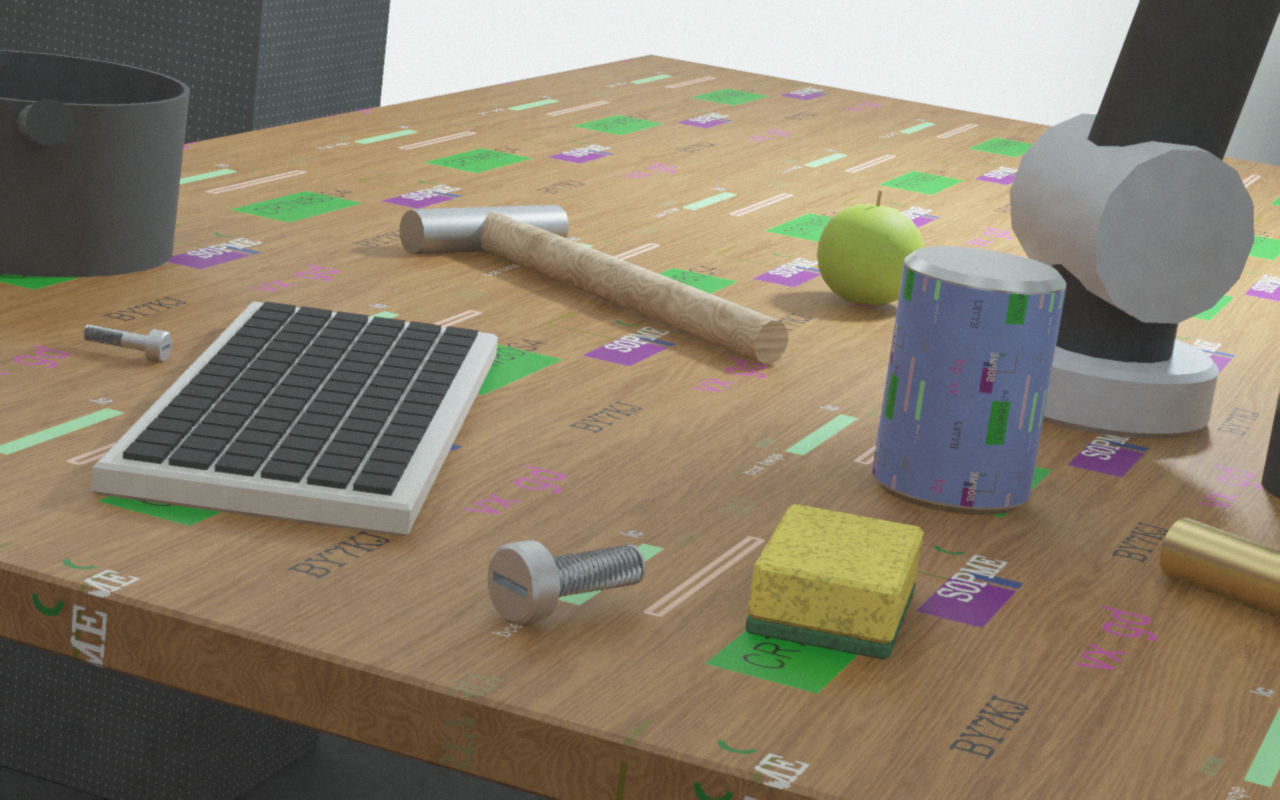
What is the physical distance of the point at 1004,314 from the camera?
43.88 inches

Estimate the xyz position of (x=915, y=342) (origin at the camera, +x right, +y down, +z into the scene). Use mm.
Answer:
(124, -26, 1133)

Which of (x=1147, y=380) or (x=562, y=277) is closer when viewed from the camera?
(x=1147, y=380)

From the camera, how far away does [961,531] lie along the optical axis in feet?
3.666

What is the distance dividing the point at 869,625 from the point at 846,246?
0.595 m

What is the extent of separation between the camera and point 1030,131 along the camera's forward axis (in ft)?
7.738

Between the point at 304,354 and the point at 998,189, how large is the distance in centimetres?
94.0

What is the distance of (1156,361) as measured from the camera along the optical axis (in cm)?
133.1

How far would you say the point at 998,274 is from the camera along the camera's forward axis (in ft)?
3.688

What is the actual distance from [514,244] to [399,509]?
52.1cm

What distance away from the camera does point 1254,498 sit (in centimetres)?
122.9

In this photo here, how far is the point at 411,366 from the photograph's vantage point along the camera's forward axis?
1206mm

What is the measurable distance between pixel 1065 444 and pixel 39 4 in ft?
5.282

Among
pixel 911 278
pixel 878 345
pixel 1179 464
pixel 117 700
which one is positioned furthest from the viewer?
pixel 117 700

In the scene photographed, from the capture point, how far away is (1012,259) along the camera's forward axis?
3.813 ft

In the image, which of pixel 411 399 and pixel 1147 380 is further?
pixel 1147 380

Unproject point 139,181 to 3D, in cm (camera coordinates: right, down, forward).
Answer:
(-27.4, -11.9, 137.4)
